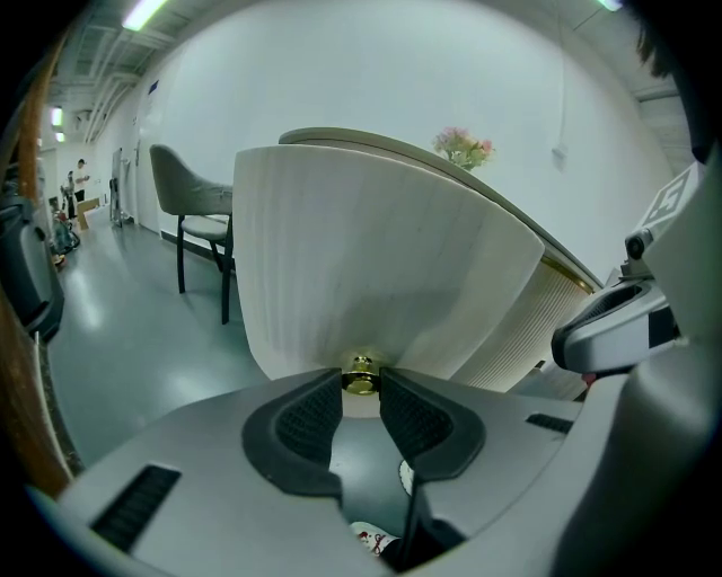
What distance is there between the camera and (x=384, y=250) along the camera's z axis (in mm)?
89

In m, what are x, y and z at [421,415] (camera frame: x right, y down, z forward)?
(0.028, 0.060, 0.064)

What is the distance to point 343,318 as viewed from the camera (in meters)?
0.105

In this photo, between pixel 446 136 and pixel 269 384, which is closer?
pixel 269 384

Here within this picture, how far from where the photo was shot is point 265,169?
8.1 centimetres

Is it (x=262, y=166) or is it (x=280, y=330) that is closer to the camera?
(x=262, y=166)

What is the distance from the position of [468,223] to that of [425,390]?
0.086 metres

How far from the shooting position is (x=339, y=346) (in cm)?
11.1

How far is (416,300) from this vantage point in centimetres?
9.9

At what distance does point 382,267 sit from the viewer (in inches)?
3.69

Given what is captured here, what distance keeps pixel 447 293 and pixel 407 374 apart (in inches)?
2.16

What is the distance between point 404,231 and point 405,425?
102 millimetres

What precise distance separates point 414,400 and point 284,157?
0.457 ft

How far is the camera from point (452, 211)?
2.93 inches

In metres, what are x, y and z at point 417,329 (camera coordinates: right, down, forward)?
(0.037, 0.029, 0.105)

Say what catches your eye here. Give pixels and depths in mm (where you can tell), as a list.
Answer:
- small gold knob [361,375]: 101 mm
- grey chair [197,209]

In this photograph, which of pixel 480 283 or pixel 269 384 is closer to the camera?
pixel 269 384

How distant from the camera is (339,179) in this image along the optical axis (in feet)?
0.244
